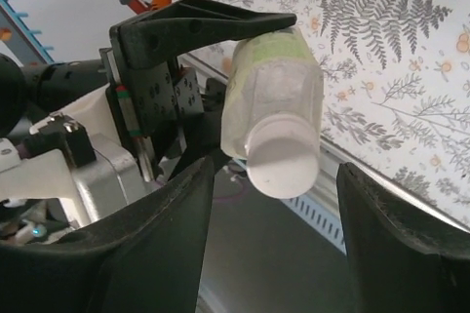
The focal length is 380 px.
does the white cap at <282, 145> sit more than 2 centimetres away from the gripper's straight-ahead line? No.
Compared to the bottle, which way vertically is the white cap at <282, 145> in the image, down or up? Down.
